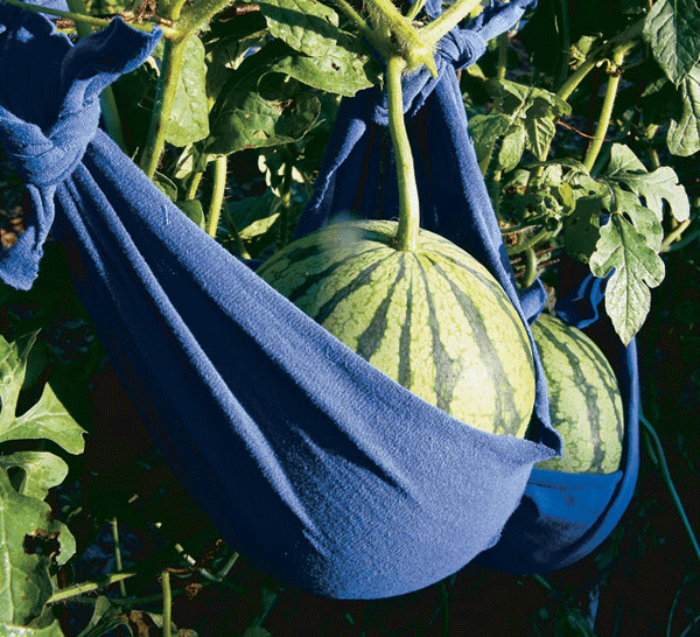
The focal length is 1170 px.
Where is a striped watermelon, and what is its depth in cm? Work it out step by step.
Position in the image: (417, 319)
Opposite edges: (295, 242), (533, 396)
Size in pixels = √((533 − 295)² + (396 − 242)²) = 283 px
Real size ≈ 17.0 cm
Distance from the camera = focal length × real size / size in pixels = 1170 × 17.0 / 283 = 70.3 cm
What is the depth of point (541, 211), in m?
0.857
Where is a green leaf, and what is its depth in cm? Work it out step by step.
Position in the image: (627, 274)
Opposite edges: (620, 215), (629, 341)
Size in pixels = √((629 − 620)² + (341 − 215)²) = 126 px
Real size ≈ 8.7 cm
Distance from the camera = focal length × real size / size in pixels = 1170 × 8.7 / 126 = 80.8 cm
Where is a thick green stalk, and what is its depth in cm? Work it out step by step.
Position in the image: (403, 159)
Opposite edges: (393, 56), (412, 250)
Size in pixels = √((412 − 393)² + (250 − 56)²) = 195 px
Real size ≈ 11.8 cm
Distance from the camera = focal length × real size / size in pixels = 1170 × 11.8 / 195 = 70.8 cm
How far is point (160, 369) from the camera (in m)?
0.681
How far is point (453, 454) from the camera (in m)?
0.683
